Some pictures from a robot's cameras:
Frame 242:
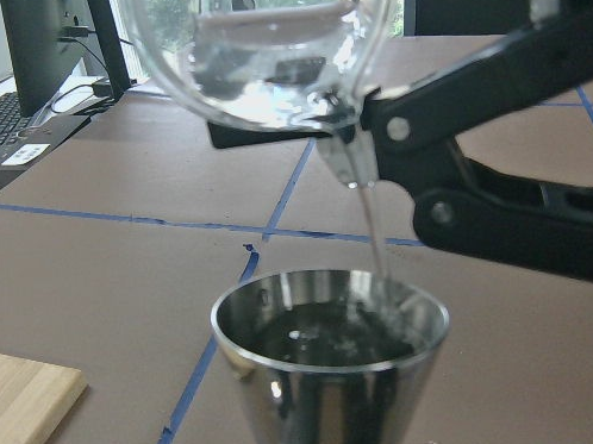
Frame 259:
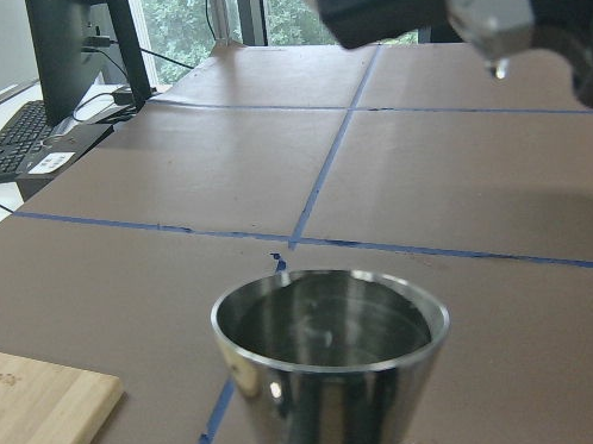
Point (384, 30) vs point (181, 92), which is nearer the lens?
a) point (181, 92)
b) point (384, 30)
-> b)
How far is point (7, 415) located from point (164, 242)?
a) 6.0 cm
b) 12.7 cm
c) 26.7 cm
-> c)
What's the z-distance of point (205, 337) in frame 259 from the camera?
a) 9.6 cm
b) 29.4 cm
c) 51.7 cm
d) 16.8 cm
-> c)
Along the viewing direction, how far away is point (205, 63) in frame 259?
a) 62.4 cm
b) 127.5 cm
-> b)
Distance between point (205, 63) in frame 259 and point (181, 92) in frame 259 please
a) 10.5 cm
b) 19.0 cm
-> b)
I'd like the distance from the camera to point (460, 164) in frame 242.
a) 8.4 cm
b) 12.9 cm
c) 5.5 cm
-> b)
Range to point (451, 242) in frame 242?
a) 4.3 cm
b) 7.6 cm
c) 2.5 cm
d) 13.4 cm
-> d)
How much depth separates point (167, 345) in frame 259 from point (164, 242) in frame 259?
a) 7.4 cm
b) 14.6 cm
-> b)
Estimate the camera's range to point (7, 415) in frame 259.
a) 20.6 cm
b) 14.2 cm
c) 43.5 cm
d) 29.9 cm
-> c)
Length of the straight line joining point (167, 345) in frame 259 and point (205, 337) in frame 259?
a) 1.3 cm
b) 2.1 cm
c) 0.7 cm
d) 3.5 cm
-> d)
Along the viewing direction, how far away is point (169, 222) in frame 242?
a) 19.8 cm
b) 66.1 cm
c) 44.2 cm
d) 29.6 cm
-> b)
